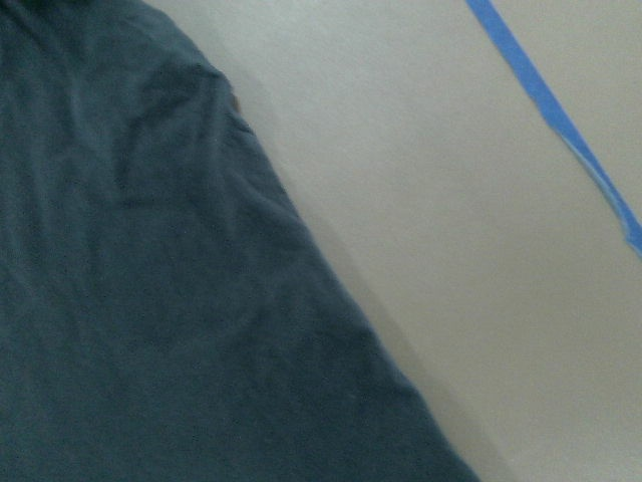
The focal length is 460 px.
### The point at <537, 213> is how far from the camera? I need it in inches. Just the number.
9

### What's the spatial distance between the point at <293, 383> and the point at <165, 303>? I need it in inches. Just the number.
3

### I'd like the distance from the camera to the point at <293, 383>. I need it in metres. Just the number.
0.22

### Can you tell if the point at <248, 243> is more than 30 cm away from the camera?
No.

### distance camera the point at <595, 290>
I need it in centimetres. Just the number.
21

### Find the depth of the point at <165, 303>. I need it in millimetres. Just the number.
235

